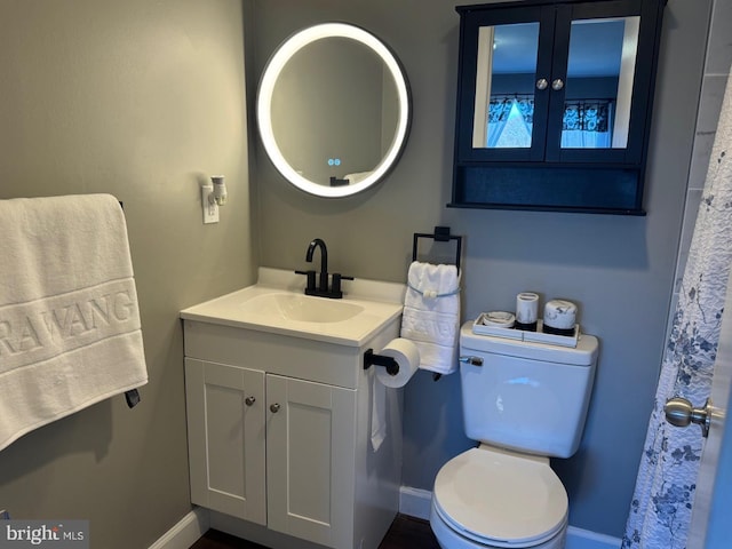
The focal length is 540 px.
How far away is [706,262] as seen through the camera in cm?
122

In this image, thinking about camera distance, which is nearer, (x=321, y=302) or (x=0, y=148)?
(x=0, y=148)

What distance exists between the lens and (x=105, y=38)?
145 cm

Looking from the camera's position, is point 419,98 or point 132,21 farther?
point 419,98

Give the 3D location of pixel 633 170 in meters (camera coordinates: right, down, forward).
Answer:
(0.85, -0.33, 1.70)

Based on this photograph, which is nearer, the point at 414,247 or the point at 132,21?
the point at 132,21

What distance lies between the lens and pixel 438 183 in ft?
6.24

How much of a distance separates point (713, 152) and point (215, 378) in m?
1.62

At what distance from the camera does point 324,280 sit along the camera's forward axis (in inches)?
81.0

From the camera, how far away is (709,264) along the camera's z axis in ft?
3.95

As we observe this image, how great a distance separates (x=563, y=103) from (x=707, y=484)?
1.23 meters

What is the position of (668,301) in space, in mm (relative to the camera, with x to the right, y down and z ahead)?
(959, 85, 1696)

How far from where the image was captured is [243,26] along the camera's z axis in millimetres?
1981

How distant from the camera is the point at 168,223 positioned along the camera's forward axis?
1.72 metres

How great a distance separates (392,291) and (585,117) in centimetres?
87

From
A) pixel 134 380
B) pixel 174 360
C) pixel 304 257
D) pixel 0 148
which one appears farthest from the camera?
pixel 304 257

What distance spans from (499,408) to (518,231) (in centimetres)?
60

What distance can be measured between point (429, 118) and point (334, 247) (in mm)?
604

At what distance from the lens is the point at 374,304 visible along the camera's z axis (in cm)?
200

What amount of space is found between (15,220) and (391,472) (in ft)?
4.96

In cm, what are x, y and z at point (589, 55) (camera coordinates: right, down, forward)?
(66, -65, 159)

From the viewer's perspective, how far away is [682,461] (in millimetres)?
1260

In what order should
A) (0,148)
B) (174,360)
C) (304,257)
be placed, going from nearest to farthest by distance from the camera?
1. (0,148)
2. (174,360)
3. (304,257)
